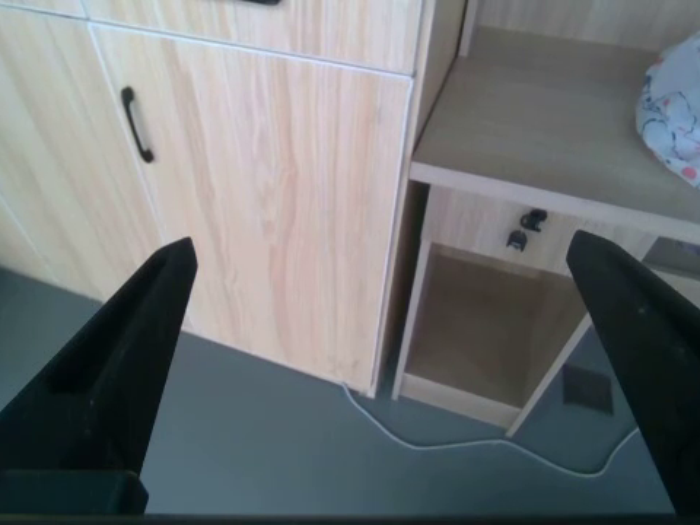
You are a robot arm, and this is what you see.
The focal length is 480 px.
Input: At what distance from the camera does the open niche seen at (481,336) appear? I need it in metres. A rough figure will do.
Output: Its depth is about 1.09 metres.
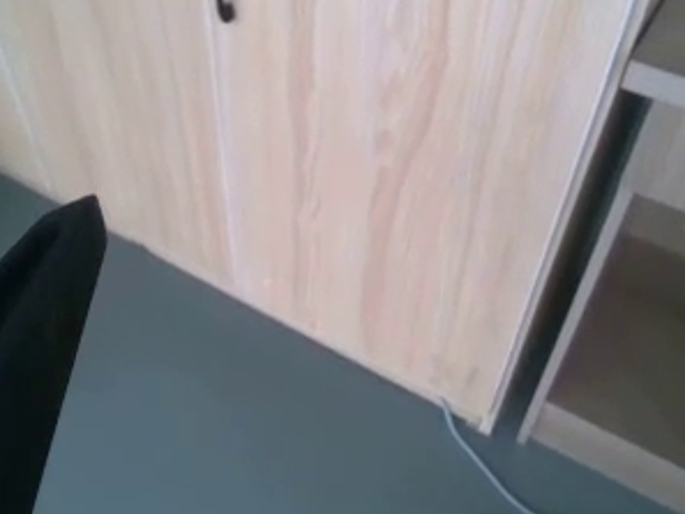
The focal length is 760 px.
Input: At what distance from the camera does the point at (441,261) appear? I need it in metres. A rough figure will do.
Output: Its depth is about 0.90 metres.
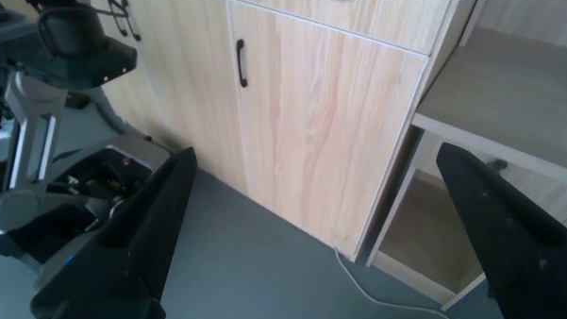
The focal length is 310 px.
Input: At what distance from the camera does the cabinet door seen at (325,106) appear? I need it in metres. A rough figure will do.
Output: Its depth is about 0.69 metres.
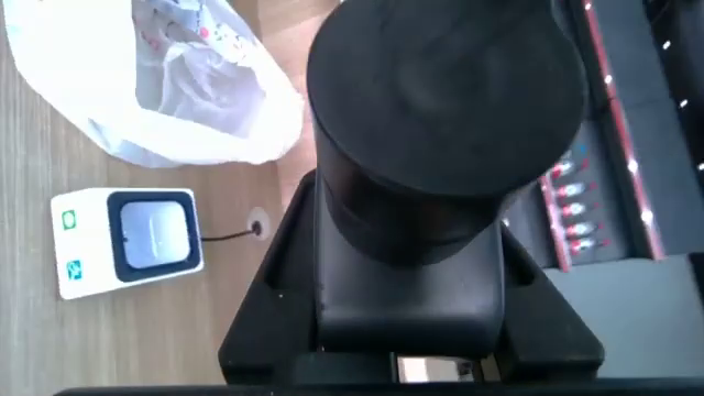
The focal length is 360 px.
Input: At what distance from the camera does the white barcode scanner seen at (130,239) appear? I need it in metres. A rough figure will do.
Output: Its depth is about 0.32 metres.
